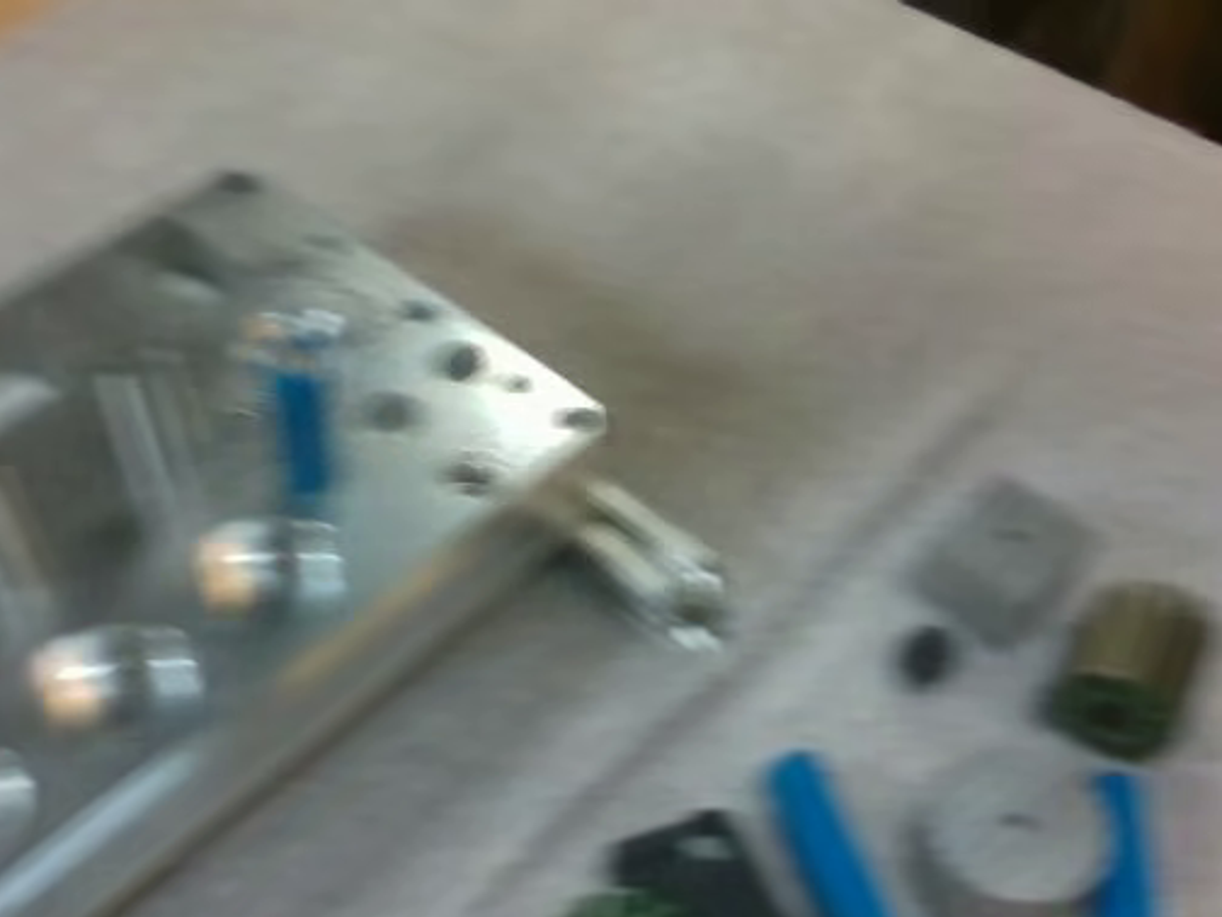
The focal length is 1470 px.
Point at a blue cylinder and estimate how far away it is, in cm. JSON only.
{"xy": [832, 862], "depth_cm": 40.2}
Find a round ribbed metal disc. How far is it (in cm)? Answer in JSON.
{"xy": [1009, 830], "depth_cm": 39.8}
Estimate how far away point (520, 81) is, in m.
0.63
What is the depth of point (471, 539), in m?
0.42
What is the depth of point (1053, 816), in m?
0.40
